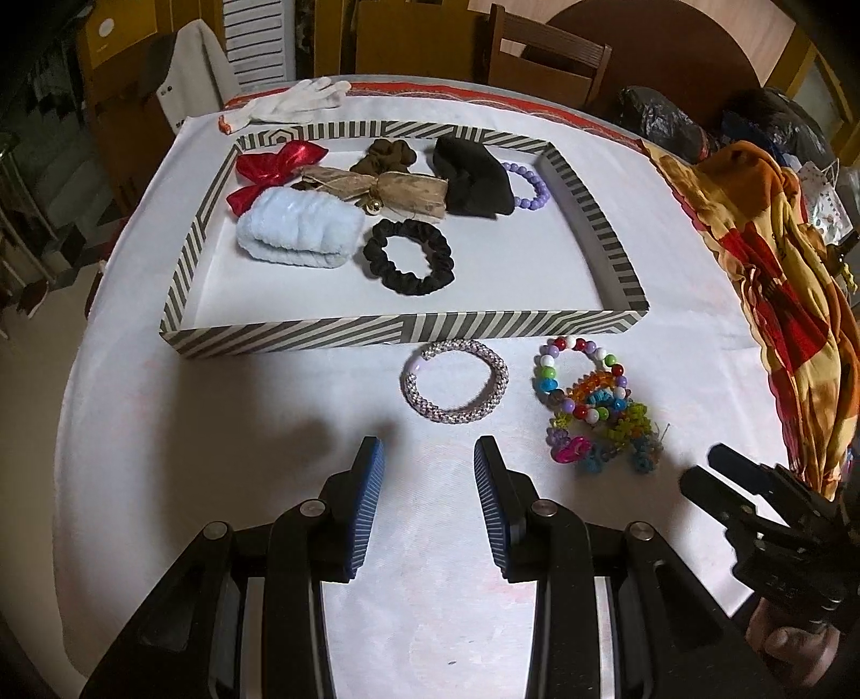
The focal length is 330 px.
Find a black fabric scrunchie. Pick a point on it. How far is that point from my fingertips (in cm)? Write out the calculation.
Where the fingertips would meet: at (430, 447), depth ≈ 13.1 cm
Black fabric scrunchie: at (419, 232), depth ≈ 23.0 cm
Forward = object depth − fingertip depth = 23.0 − 13.1 = 9.9 cm
Right of the fingertips ≈ -0.8 cm
Down from the fingertips ≈ -13.0 cm
Distance = √(forward² + right² + down²) = √(9.9² + (-0.8)² + (-13.0)²) = 16.4 cm
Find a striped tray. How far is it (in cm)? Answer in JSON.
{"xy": [604, 253], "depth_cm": 24.6}
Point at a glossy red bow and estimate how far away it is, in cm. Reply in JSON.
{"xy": [267, 171], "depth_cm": 22.5}
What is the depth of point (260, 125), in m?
0.30
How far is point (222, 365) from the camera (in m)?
0.18
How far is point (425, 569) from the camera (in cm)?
15.4
